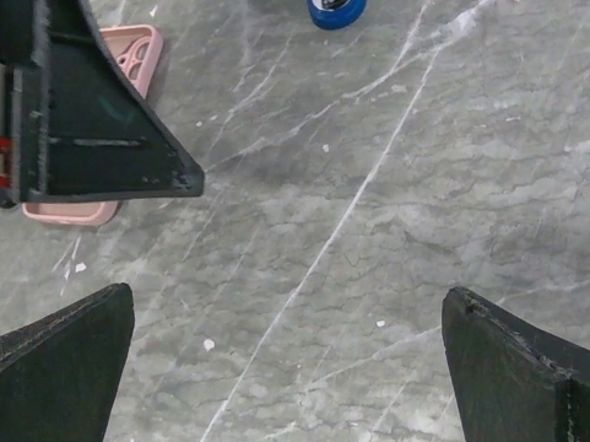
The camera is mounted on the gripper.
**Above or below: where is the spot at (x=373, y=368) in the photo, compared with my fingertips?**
below

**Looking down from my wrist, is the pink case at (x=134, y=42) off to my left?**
yes

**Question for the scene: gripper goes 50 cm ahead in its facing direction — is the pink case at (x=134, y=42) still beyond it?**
no

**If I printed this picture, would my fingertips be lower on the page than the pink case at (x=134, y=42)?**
yes

